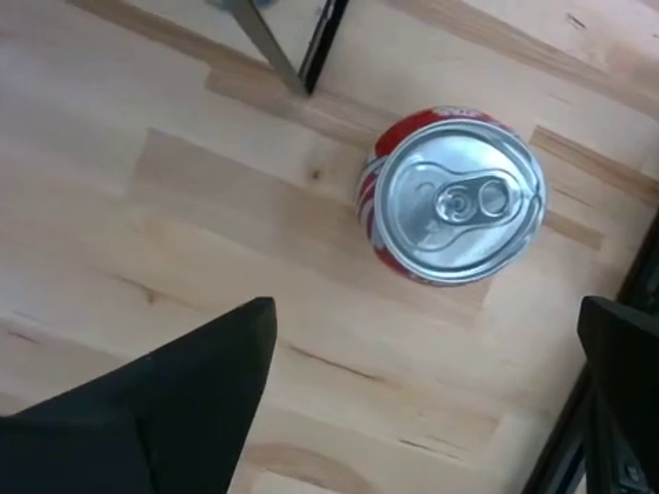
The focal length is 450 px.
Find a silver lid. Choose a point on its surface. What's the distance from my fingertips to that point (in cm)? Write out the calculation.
Where the fingertips would meet: at (436, 321), depth ≈ 10.9 cm
Silver lid: at (460, 187), depth ≈ 14.1 cm
Forward = object depth − fingertip depth = 14.1 − 10.9 = 3.2 cm
Right of the fingertips ≈ 1.1 cm
Down from the fingertips ≈ -3.7 cm
Total distance = √(forward² + right² + down²) = √(3.2² + 1.1² + (-3.7)²) = 5.0 cm
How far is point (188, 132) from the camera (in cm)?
24.8
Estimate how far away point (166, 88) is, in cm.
24.3
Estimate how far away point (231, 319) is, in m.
0.09
